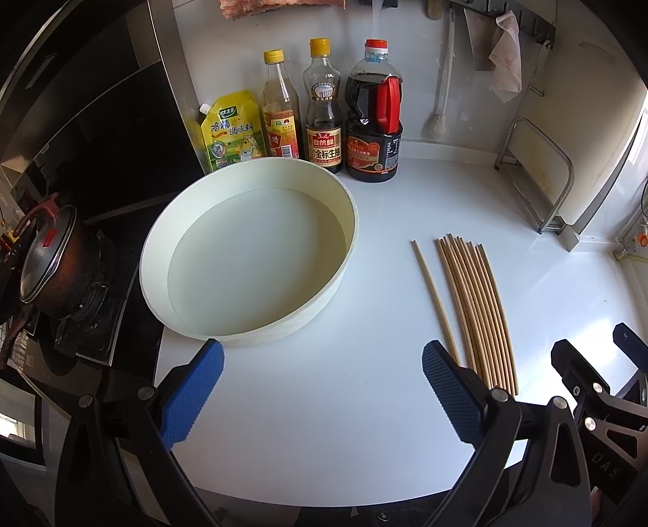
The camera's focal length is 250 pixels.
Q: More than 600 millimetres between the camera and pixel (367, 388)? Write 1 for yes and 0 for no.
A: 0
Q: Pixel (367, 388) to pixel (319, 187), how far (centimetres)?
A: 27.8 centimetres
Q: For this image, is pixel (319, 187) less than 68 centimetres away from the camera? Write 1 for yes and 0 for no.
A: 1
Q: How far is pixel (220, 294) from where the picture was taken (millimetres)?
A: 293 millimetres
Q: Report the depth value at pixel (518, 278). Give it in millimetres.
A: 305 millimetres
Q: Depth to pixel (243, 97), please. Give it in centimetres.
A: 36.7 centimetres
